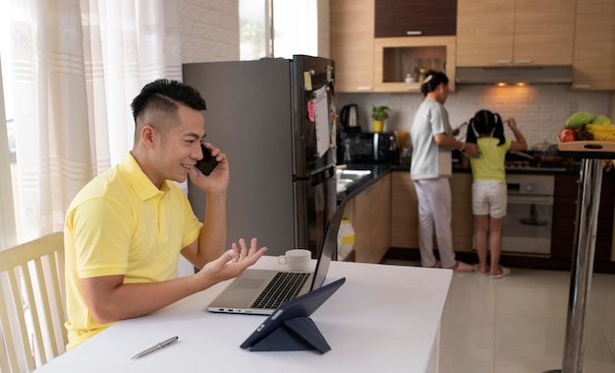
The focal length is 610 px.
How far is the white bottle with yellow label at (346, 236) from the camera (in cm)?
377.0
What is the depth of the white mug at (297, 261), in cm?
203.7
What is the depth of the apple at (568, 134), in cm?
260.2
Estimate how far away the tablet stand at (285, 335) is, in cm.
142.3
